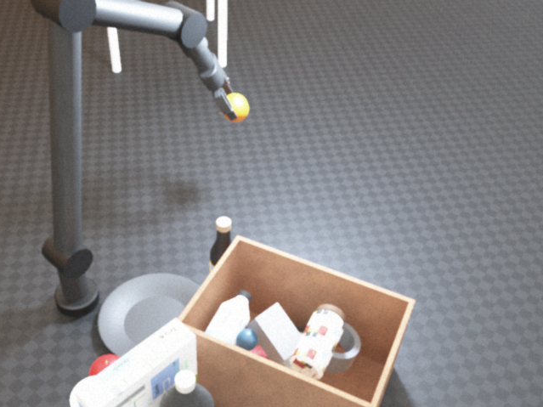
The surface at (x=162, y=318) is at a depth of 1.41 m.
In this image, the depth of the ball at (x=246, y=340) is roughly 1.19 m.
The jar at (x=319, y=341) lies at roughly 1.15 m from the camera.
From the camera's viewpoint, the closer of the surface at (x=178, y=218) and the surface at (x=263, y=336) is the surface at (x=263, y=336).
The vector from the jar at (x=319, y=341) to the block at (x=275, y=334) has a length of 0.09 m.
The depth gap between the surface at (x=88, y=4) and the farther block at (x=275, y=334) is 0.17 m.
Of the two, the surface at (x=260, y=399) and the surface at (x=292, y=169), the farther is the surface at (x=292, y=169).
The surface at (x=172, y=249) is at a depth of 1.58 m.
